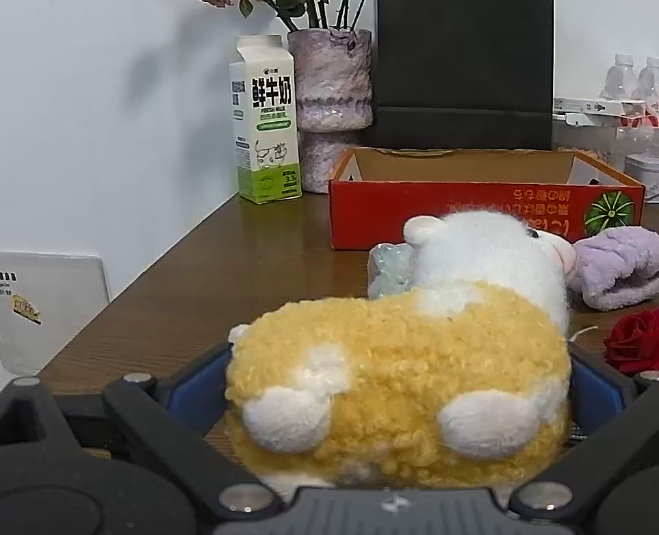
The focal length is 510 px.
- Depth to the spot at [386, 350], please.
- 10.8 cm
- Depth to the spot at [590, 215], please.
- 46.2 cm
- Depth to the spot at [427, 334], please.
- 11.0 cm
- Depth to the spot at [68, 127], please.
- 87.6 cm
- Depth to the spot at [278, 202], please.
- 70.0 cm
- Depth to the spot at [78, 82], please.
- 84.2 cm
